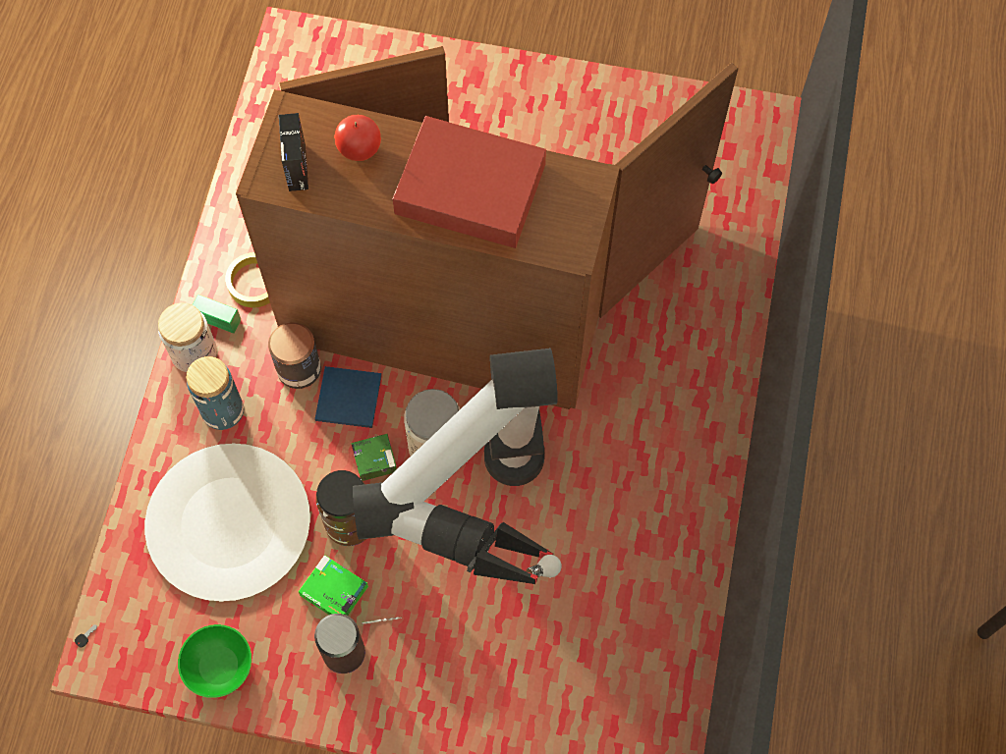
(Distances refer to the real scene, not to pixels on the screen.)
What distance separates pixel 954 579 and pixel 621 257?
1.287 m

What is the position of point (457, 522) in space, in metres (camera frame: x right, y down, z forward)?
(-0.061, 0.196, 2.055)

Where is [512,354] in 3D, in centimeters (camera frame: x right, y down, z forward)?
(1.2, -2.9, 201.6)

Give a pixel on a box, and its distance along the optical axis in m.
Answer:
[470,182], 2.080 m

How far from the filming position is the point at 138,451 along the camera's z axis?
2.493 metres

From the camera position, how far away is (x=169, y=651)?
2.365 metres

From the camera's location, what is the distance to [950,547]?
10.751 feet

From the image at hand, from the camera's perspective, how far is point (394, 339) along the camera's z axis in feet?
8.005

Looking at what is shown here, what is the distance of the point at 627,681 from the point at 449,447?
0.551 meters

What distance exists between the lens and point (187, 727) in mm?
3124

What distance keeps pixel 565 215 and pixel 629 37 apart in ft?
5.911

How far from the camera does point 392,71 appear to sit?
2.218 m

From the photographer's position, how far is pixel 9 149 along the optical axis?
365.6cm

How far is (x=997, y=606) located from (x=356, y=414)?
60.33 inches

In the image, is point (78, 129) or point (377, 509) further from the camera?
point (78, 129)

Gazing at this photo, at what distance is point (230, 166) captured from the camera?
2.702 metres

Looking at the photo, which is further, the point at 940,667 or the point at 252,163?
the point at 940,667

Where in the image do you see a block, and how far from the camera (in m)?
(218, 313), 2.543 m
